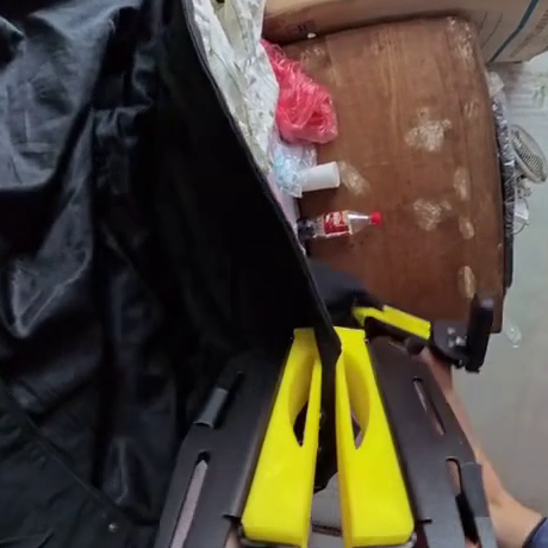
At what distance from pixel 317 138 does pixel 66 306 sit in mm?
862

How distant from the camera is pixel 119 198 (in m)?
0.315

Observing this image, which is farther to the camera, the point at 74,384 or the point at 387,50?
the point at 387,50

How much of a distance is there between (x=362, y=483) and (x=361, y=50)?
43.87 inches

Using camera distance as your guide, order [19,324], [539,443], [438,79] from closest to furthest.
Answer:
[19,324]
[438,79]
[539,443]

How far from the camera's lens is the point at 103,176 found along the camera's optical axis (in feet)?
0.998

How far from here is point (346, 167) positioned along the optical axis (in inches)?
39.07

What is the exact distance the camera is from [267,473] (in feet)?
0.220

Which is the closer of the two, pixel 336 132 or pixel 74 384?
pixel 74 384

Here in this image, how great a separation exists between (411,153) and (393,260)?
1.101 ft

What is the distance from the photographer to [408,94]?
2.866 ft

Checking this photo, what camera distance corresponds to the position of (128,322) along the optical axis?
318 mm

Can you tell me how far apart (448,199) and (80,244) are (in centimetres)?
95.3

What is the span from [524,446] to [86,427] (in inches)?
85.81

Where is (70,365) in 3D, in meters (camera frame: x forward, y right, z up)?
(0.261, -0.181, -0.072)

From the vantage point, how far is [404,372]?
0.093m

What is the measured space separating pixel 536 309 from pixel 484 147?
105.6 cm

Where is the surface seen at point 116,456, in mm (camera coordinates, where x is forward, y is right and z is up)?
(277, -160, -169)

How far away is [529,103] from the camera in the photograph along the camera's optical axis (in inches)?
48.17

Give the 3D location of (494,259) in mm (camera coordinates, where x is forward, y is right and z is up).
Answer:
(903, 677, 71)

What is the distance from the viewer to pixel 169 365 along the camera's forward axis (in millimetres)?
347

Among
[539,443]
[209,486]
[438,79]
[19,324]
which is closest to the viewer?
[209,486]

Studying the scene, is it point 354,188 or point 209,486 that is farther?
point 354,188
